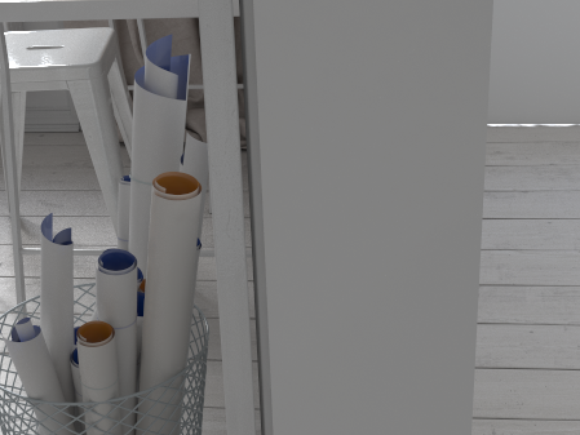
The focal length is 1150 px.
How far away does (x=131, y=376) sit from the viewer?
1719 millimetres

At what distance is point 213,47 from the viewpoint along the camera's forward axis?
1.14m

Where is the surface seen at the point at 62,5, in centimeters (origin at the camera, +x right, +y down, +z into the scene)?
(-41, -39, 207)

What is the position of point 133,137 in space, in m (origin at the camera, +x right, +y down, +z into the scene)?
(-0.24, -0.13, 1.78)

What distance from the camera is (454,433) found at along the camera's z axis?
1.31 metres

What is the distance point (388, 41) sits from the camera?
1.12 metres

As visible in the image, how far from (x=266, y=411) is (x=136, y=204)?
563 mm

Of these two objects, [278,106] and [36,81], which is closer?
[278,106]

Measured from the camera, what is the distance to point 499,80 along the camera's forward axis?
11.5ft

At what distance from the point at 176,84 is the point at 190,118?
1.64 meters

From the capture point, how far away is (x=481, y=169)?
1170 mm

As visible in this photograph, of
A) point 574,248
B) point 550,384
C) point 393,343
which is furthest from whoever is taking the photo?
point 574,248

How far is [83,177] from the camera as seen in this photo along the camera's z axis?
331 centimetres

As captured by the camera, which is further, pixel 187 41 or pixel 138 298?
pixel 187 41

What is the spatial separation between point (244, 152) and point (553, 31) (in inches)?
37.8

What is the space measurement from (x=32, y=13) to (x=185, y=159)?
0.56 meters

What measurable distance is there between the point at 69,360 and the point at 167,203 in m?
0.33

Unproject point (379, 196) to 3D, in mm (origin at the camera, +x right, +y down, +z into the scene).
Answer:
(91, -21, 1190)

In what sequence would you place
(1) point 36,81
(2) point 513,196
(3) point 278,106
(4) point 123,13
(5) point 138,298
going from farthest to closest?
(2) point 513,196 → (1) point 36,81 → (4) point 123,13 → (5) point 138,298 → (3) point 278,106

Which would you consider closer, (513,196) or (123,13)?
(123,13)

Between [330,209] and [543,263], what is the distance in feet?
5.38

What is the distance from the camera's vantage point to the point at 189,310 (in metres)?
1.68

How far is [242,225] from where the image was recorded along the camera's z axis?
1.23m
